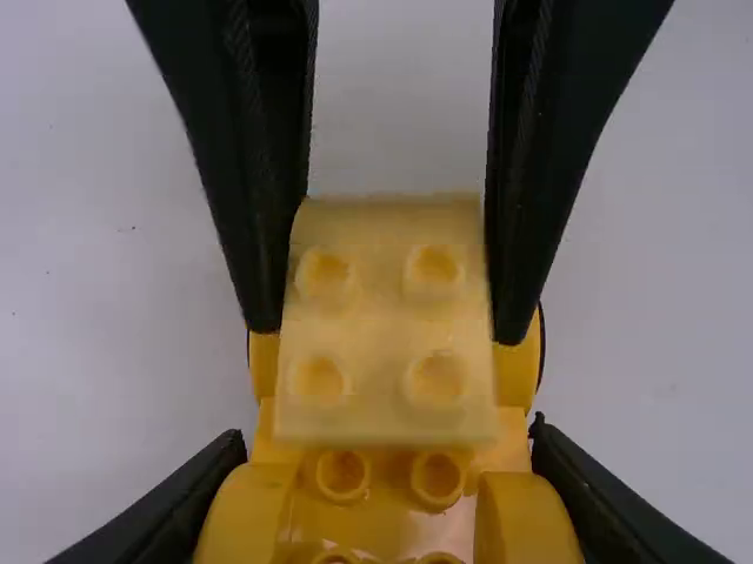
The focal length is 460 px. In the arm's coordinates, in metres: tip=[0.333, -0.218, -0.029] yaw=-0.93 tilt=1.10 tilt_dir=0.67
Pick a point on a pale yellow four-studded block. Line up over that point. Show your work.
Pale yellow four-studded block: at (387, 270)
Where the gripper would land: (388, 452)
Gap right in the picture ≈ 0.001 m
Gap up in the picture ≈ 0.020 m
Picture right, in the arm's axes = (cos(yaw), sin(yaw)) = (cos(-0.93), sin(-0.93)) = (0.598, -0.802)
Picture up, in the arm's axes = (-sin(yaw), cos(yaw)) = (0.802, 0.598)
Move = gap right × picture right + gap up × picture up = 0.001 × (0.598, -0.802) + 0.020 × (0.802, 0.598) = (0.017, 0.011) m
New position = tip + move = (0.333, -0.218) + (0.017, 0.011) = (0.350, -0.207) m
Distance to move = √(0.017² + 0.011²) = 0.02025 m
Lined up before the move (within 0.02 m)? 0.02025 ≥ 0.02, so no
